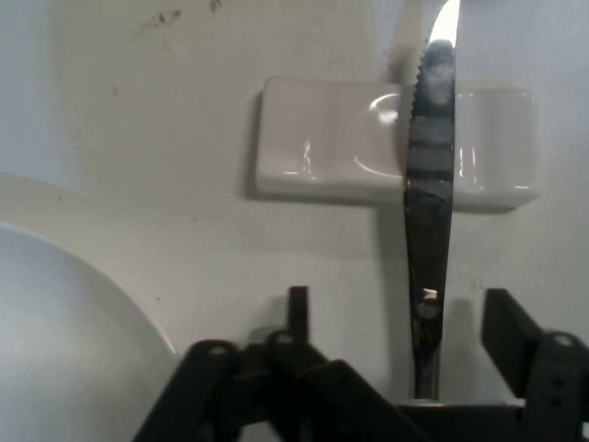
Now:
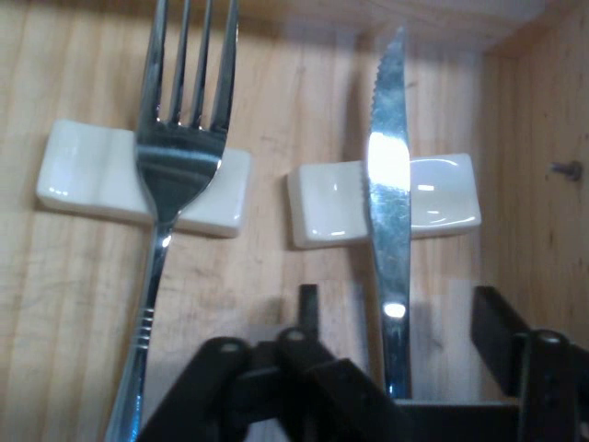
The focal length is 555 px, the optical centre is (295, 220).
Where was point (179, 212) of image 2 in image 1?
out of view
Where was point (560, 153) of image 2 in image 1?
out of view
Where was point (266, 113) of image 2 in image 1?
out of view
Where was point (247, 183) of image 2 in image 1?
out of view
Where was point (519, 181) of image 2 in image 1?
out of view
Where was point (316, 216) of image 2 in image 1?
out of view
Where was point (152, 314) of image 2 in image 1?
out of view
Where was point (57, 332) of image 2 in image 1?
out of view
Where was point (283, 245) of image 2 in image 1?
out of view
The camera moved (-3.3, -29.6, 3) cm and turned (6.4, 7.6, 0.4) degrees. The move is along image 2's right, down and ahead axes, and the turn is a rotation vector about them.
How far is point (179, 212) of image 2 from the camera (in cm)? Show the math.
In image 1: out of view, so can't triangulate
Depth by eye: about 20.4 cm
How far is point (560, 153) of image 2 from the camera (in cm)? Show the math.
In image 1: out of view, so can't triangulate
Depth by eye: about 21.8 cm
